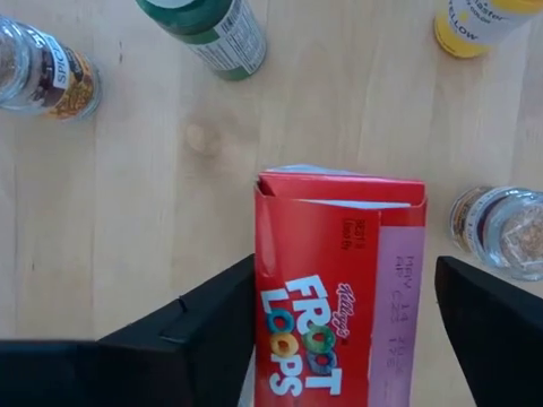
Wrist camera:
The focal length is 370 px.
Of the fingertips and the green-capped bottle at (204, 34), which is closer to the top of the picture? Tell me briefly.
The green-capped bottle at (204, 34) is closer to the top edge than the fingertips.

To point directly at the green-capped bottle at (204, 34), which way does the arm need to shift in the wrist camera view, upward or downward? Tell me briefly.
Up from the camera's view.

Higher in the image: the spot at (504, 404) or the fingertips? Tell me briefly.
In the image, the fingertips appear higher than the spot at (504, 404).

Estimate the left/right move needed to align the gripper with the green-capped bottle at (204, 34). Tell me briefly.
Close to 2.0 in left.

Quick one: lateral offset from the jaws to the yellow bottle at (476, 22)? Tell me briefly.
It comes to 2.3 in right.

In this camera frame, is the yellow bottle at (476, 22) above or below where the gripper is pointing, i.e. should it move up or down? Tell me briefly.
Up, in the camera frame.

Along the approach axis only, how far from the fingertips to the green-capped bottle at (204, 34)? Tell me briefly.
I'd say 2.1 in.

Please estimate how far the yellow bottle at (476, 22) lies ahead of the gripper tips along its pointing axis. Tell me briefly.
3.1 in ahead.

